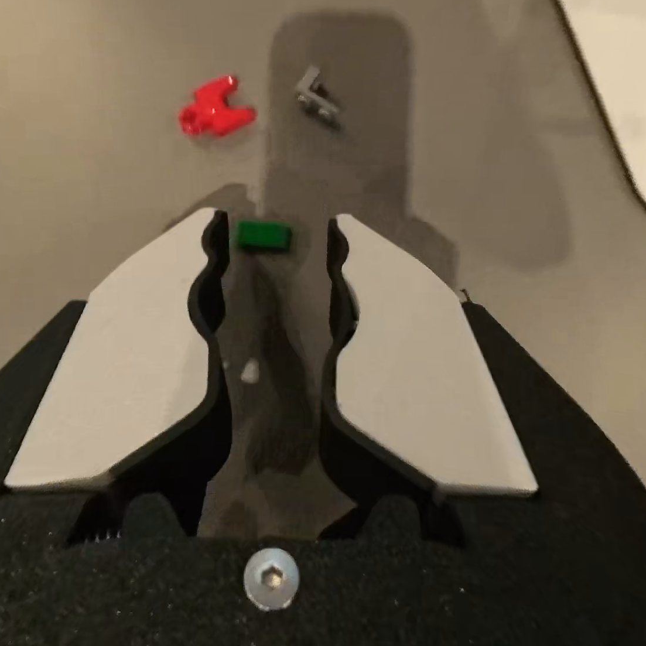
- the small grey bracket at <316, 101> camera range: 15 cm.
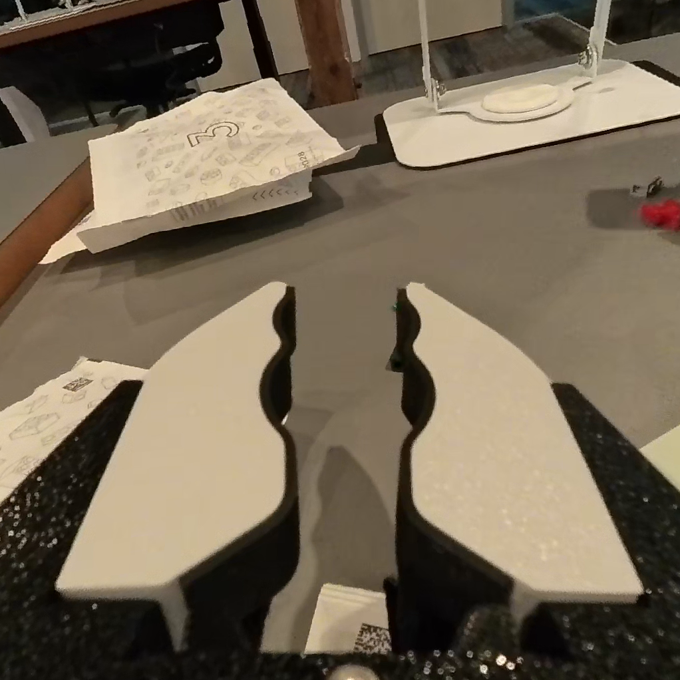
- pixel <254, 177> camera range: 36 cm.
